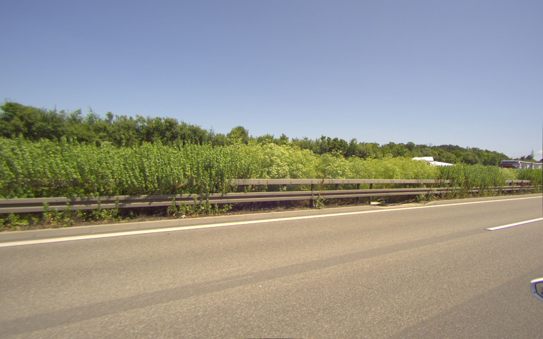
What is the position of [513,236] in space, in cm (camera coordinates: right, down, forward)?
(583, 152, 678)

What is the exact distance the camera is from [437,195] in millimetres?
15556

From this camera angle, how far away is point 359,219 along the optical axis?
28.5 ft

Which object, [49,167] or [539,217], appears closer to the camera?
[49,167]

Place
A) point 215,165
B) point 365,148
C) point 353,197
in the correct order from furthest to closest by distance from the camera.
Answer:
point 365,148 > point 353,197 > point 215,165

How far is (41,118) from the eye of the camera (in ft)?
86.9

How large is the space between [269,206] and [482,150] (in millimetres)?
91019

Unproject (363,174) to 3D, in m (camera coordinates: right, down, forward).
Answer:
(4.75, 0.16, 14.64)

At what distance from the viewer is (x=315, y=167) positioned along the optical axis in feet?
41.6

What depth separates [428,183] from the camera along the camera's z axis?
15.7m

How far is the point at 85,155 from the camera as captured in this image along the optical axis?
6944mm

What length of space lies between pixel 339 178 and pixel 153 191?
725 centimetres

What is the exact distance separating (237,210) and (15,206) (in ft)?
17.7

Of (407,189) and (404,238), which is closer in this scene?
(404,238)

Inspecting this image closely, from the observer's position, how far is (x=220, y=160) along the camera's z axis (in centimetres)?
866

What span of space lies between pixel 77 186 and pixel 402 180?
1349cm

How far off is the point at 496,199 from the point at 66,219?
21.0 meters

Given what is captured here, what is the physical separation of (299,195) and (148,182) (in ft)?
17.0

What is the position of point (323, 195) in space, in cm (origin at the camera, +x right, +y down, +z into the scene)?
(184, 84, 1029)

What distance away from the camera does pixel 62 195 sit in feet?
21.7

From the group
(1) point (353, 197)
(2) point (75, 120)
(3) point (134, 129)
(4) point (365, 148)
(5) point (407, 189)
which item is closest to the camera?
(1) point (353, 197)

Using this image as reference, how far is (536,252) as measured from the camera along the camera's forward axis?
5.47 m

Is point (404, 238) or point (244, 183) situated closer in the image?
point (404, 238)
